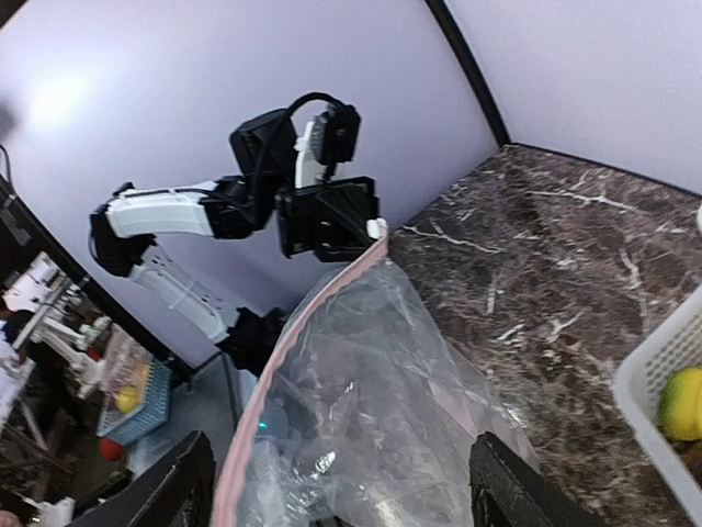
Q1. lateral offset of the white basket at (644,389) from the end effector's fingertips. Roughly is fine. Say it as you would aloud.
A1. right eleven inches

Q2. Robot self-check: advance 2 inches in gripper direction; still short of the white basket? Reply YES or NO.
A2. YES

